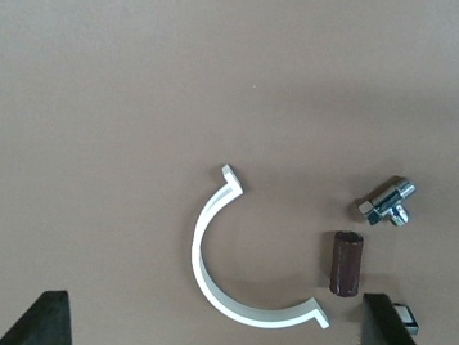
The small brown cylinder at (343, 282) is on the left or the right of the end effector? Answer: Right.
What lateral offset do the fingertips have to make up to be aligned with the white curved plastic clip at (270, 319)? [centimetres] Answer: 3.4 centimetres right.
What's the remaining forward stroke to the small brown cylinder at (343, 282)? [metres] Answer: About 0.334 metres.
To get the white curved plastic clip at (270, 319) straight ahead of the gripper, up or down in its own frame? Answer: Down.
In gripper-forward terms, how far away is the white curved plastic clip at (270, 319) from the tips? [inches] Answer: About 13.4 inches.
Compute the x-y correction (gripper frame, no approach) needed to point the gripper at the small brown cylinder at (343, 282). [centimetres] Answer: 10.8 centimetres right, then 12.0 centimetres down.
